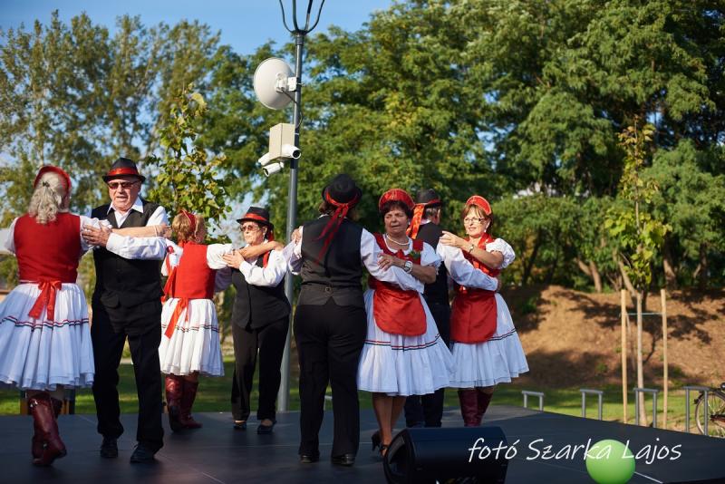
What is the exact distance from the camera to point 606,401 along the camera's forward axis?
1606 cm

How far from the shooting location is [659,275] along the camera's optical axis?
22.8 m

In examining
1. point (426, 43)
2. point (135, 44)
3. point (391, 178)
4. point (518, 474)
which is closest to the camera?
point (518, 474)

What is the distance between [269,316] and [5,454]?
2111 millimetres

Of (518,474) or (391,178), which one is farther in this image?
(391,178)

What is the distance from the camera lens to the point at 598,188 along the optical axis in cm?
2103

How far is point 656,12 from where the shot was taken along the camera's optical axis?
18.4 m

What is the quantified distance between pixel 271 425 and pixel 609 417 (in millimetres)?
8150

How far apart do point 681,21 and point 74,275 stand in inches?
673

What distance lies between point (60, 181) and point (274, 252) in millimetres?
1768

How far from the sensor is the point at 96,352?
518 centimetres

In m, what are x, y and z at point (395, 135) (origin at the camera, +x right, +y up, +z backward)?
(0.73, 2.35, -19.31)

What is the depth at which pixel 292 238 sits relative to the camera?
5664 mm

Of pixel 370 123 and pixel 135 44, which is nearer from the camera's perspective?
pixel 370 123

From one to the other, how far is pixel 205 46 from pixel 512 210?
17618mm

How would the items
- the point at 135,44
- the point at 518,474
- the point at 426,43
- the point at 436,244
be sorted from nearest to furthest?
the point at 518,474 → the point at 436,244 → the point at 426,43 → the point at 135,44

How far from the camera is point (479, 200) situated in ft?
21.1

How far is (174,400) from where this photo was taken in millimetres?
6762

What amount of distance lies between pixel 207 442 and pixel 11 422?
179 centimetres

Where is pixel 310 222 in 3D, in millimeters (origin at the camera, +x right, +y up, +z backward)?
(-320, 120, -5375)

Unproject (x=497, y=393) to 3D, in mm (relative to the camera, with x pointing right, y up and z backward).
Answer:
(2763, -3096, -17828)

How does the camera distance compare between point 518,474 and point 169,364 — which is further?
point 169,364

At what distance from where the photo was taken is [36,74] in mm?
30922
